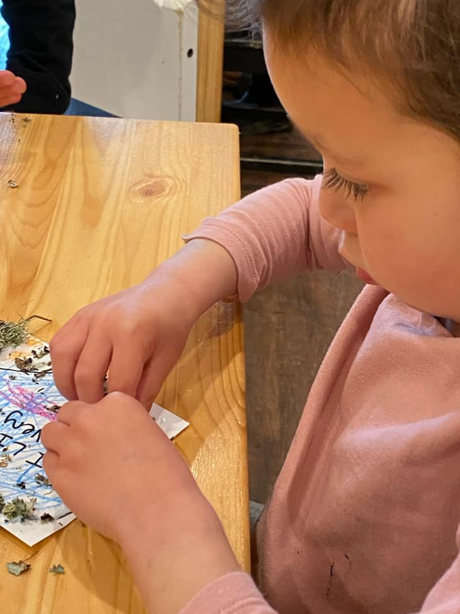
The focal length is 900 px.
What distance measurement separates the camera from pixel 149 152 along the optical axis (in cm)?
92

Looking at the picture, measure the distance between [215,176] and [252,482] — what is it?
2.94ft

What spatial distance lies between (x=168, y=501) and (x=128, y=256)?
31 cm

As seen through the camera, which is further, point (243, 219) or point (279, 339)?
point (279, 339)

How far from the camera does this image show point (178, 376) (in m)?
0.68

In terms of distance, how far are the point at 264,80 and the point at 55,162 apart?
1950mm

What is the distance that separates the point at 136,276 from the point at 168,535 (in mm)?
305

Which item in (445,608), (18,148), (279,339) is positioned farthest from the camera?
(279,339)

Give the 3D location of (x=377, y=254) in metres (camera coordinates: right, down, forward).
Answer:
(0.09, -0.03, 0.52)

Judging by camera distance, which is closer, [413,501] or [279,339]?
[413,501]

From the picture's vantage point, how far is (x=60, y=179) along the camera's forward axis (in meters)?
0.87

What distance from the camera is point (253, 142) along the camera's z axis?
261 cm

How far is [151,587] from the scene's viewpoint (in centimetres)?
48

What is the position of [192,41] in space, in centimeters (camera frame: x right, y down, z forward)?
(-6, -41, 140)

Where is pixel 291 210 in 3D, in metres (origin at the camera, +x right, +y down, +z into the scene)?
(0.06, -0.09, 0.81)

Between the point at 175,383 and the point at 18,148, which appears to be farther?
the point at 18,148

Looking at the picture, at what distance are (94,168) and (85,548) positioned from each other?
0.46m

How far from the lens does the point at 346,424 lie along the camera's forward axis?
2.10ft

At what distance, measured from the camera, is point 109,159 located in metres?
0.91

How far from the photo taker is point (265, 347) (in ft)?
6.51

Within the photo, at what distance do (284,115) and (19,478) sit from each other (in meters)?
2.33

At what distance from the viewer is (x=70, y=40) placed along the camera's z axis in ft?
4.47

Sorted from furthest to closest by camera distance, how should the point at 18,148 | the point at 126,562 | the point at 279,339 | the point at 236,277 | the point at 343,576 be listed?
the point at 279,339 → the point at 18,148 → the point at 236,277 → the point at 343,576 → the point at 126,562
